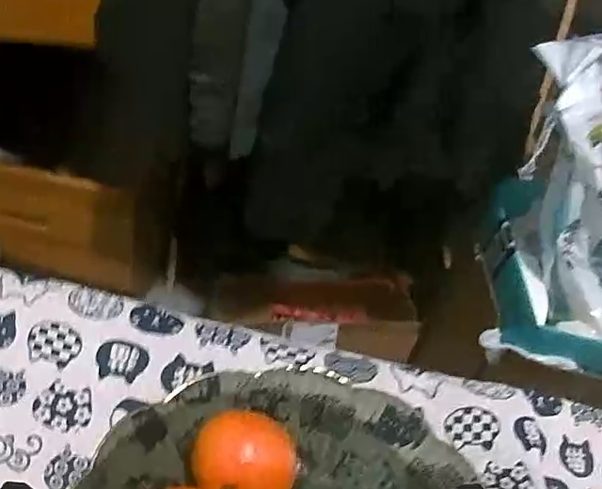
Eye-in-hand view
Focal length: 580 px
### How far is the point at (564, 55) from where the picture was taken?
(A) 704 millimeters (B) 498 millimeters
B

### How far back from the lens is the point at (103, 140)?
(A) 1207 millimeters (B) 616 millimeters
B

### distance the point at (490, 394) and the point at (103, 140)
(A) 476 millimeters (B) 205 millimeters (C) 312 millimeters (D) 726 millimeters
A

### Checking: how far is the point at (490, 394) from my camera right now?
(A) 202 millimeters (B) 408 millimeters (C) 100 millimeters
B

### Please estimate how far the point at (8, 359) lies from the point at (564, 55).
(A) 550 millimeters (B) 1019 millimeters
A

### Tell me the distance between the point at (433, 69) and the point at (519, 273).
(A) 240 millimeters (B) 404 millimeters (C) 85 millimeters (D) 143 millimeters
A

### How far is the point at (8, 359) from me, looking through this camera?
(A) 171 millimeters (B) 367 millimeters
B

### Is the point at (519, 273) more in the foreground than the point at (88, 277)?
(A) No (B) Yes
B

